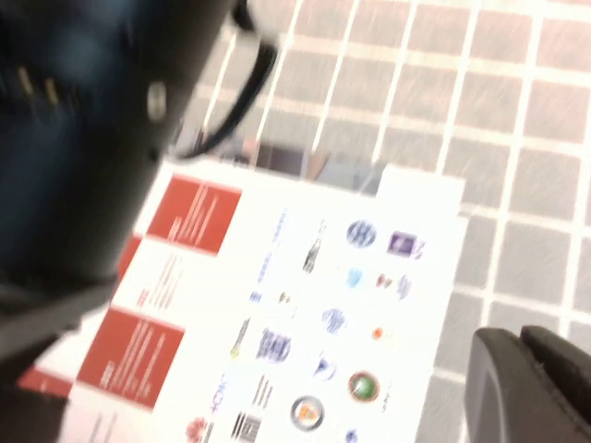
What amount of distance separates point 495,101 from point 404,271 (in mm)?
136

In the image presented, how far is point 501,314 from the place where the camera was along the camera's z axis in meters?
0.323

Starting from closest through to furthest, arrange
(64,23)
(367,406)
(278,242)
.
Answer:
(64,23) → (367,406) → (278,242)

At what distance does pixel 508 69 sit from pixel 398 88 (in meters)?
0.073

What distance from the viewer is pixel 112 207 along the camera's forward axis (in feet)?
0.470

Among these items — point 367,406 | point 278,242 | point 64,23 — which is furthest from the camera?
point 278,242

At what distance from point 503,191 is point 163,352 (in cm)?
22.8

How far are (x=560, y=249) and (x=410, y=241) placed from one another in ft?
0.281

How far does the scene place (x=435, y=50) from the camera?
0.395 meters

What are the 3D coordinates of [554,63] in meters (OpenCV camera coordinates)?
(0.173, -0.110, 0.372)

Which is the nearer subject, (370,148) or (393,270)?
(393,270)

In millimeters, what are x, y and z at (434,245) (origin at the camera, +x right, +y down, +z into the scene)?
(86, 10, 336)

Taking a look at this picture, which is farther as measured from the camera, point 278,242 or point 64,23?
point 278,242

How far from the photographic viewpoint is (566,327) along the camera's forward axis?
31.3 cm

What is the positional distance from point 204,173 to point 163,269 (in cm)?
7.4

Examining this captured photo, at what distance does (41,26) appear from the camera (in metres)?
0.132

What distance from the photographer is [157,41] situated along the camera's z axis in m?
0.137

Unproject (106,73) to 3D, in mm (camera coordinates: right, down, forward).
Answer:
(-44, -37, 134)

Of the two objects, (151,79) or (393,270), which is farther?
(393,270)

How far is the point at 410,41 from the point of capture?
402mm

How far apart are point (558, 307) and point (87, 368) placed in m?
0.275

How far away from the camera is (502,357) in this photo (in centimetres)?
9.6

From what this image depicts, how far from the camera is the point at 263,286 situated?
1.090 ft
